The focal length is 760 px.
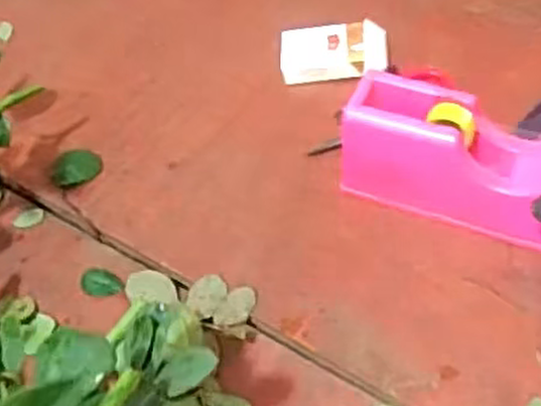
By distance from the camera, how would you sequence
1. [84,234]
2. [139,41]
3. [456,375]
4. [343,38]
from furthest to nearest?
[139,41], [343,38], [84,234], [456,375]

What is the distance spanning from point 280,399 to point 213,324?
0.079 meters

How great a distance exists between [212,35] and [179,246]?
0.272 m

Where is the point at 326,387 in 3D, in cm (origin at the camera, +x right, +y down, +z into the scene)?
(4.2, 13.5, 55.5)

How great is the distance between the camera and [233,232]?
0.652 m

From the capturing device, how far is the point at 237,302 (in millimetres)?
604

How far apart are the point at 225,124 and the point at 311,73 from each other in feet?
0.328

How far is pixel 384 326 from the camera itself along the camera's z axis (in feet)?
1.894

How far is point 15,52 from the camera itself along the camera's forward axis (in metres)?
0.851

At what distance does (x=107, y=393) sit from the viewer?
38.5 centimetres

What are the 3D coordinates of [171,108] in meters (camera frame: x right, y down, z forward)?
(-0.095, -0.092, 0.754)

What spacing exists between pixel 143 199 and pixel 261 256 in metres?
0.127

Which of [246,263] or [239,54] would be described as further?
[239,54]

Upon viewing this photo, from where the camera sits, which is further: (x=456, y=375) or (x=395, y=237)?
(x=395, y=237)

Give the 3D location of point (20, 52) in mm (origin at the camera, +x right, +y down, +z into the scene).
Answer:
(-266, -161, 847)

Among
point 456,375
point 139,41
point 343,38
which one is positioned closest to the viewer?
point 456,375

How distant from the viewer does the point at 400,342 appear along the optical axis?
567mm

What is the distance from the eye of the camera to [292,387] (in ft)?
1.837

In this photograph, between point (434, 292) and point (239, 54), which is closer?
point (434, 292)

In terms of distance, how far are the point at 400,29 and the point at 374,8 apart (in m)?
0.048

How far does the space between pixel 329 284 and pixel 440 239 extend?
0.329 ft

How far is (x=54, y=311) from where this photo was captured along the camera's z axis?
2.061 feet

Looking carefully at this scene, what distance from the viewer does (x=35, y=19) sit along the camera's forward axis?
34.67 inches
